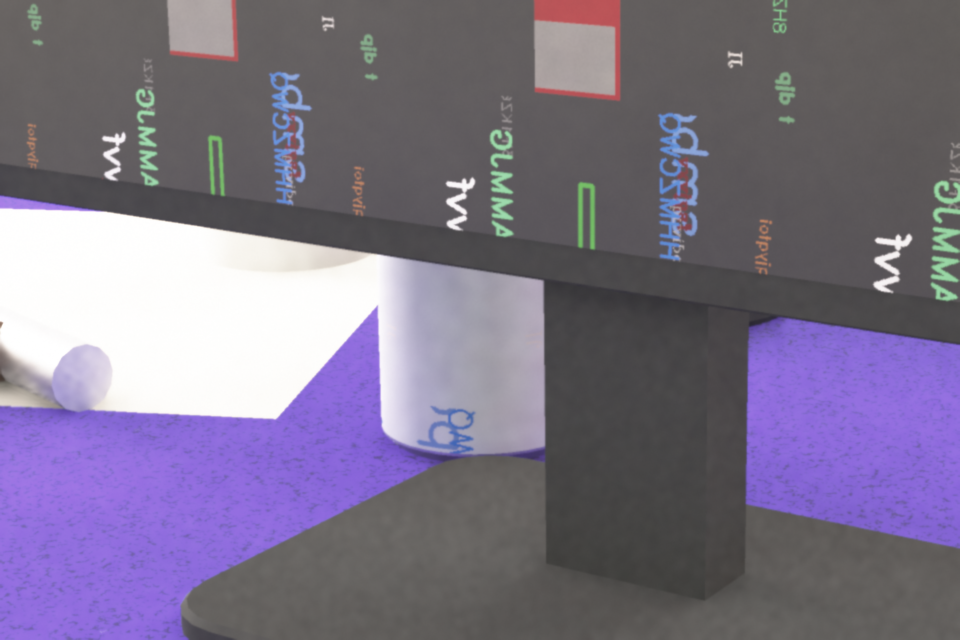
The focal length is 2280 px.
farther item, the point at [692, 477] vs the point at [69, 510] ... The point at [69, 510]
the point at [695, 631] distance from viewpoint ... 64.6 cm
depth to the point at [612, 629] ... 64.9 cm
